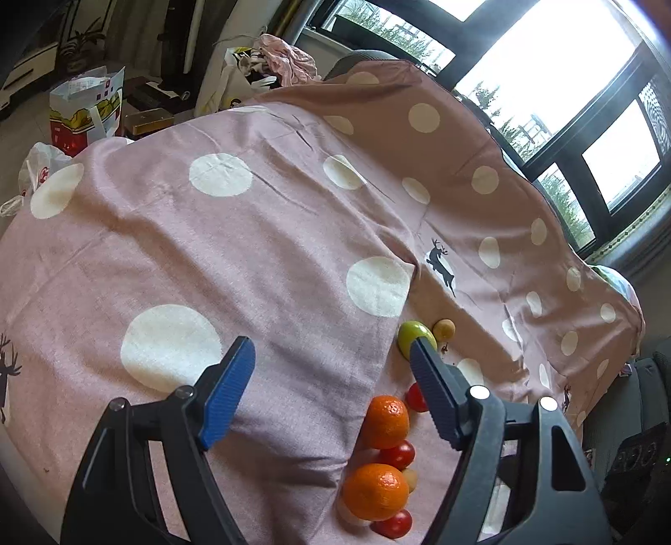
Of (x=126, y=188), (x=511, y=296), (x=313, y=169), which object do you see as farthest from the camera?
(x=511, y=296)

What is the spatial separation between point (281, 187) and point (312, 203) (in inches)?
1.53

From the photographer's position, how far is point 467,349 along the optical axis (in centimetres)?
28.8

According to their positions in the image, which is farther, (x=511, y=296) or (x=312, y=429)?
(x=511, y=296)

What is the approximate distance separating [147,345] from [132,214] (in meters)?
0.103

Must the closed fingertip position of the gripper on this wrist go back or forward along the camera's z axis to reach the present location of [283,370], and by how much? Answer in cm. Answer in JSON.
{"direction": "forward", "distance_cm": 3.3}

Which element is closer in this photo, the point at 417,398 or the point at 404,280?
the point at 417,398

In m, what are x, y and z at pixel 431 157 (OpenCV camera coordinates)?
(0.194, -0.239, 0.464)

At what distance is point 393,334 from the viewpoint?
202 millimetres

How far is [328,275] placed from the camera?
22.5cm

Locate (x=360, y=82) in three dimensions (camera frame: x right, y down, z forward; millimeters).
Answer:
(48, -384, 408)

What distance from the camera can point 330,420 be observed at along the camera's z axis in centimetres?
14.4

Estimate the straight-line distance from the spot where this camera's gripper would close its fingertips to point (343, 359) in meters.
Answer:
0.055

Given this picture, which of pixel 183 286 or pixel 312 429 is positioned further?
pixel 183 286

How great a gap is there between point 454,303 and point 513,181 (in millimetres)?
398

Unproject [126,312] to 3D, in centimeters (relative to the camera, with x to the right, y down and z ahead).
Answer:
(-13.6, 2.5, 12.5)

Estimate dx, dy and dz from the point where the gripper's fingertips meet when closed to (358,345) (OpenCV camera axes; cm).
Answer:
(1.7, 1.9, 6.0)

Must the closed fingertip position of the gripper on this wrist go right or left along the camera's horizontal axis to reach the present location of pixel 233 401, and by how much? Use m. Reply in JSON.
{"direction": "left", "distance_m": 0.039}

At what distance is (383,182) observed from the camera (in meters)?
0.398

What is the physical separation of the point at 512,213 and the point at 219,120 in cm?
58.8

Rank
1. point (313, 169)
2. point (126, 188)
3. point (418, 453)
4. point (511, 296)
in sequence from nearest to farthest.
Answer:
point (126, 188)
point (418, 453)
point (313, 169)
point (511, 296)

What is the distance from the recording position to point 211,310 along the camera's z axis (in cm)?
16.3

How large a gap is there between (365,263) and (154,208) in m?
0.201

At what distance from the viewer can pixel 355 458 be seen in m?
0.157

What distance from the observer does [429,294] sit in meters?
0.276

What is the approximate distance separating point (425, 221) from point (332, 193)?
19.6 centimetres

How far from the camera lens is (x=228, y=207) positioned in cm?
21.3
